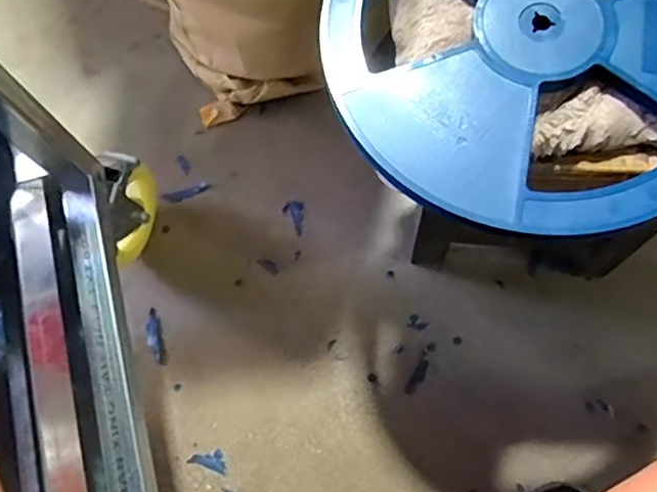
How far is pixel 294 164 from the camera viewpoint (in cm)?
76.5

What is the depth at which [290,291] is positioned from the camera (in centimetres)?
72.4

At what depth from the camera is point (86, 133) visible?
0.781 meters

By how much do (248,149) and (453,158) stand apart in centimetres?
39.9

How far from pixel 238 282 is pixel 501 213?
39.7 cm

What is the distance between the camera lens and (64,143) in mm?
553

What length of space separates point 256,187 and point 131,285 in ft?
0.616

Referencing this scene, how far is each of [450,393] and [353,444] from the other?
4.78 inches

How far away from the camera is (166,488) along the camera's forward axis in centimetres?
66.5

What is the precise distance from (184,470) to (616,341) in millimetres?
499

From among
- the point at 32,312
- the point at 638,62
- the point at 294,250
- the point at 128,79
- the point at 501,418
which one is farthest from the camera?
the point at 128,79

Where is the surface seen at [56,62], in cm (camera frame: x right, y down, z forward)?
(-36.8, -24.9, 84.8)

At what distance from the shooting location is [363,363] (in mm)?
699

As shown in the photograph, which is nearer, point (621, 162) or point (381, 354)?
point (621, 162)

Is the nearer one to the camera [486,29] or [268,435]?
[486,29]

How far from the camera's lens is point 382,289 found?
716 mm

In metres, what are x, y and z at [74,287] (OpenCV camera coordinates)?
(-0.222, 0.037, 0.549)

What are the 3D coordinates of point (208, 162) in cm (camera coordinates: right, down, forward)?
(-15.0, -10.5, 77.4)

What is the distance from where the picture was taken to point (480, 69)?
0.443 metres

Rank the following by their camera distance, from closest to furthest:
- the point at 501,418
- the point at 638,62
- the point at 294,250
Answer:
the point at 638,62
the point at 501,418
the point at 294,250

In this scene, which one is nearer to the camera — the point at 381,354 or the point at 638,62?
the point at 638,62

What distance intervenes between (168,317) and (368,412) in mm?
256

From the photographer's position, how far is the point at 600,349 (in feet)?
2.239
